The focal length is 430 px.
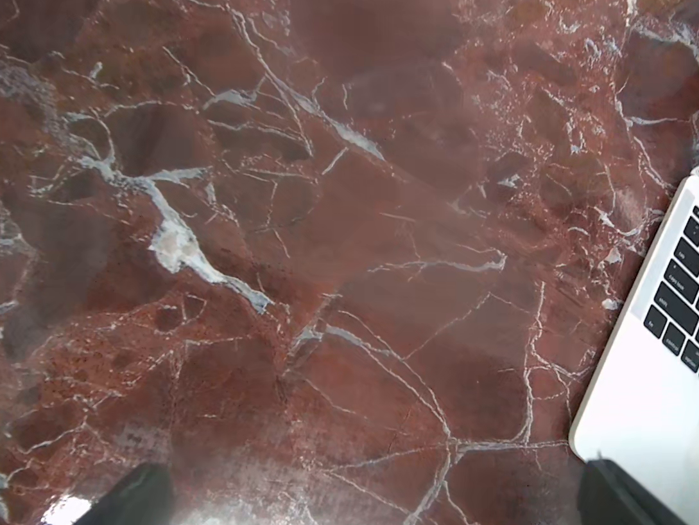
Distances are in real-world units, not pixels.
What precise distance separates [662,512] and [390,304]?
0.174 m

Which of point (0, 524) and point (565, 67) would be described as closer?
point (0, 524)

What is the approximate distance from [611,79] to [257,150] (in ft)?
0.863

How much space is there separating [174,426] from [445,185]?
190 millimetres

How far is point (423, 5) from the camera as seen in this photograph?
0.268m

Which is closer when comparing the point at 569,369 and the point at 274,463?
the point at 274,463

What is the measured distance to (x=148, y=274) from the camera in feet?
0.719

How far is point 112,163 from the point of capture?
219mm

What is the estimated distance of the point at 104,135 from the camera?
0.718ft

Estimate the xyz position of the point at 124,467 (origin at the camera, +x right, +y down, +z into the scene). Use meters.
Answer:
(-0.103, 0.087, 0.211)

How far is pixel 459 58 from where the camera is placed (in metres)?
0.271

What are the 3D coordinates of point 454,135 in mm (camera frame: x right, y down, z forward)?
(67, -76, 265)

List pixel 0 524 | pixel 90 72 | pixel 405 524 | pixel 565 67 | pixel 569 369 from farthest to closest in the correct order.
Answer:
pixel 565 67, pixel 569 369, pixel 405 524, pixel 90 72, pixel 0 524

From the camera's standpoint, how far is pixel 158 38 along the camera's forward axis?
0.228 metres

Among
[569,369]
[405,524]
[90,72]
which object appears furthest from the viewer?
[569,369]

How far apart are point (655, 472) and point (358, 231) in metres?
0.239

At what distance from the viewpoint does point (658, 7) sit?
0.321 meters

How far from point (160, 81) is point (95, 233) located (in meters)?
0.080

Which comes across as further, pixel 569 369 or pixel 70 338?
pixel 569 369

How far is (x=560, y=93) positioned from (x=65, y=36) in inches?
11.78

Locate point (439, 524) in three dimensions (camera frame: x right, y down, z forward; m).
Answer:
(0.050, 0.133, 0.243)

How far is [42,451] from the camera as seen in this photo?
20.4 cm

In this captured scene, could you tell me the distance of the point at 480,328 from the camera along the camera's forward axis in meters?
0.257
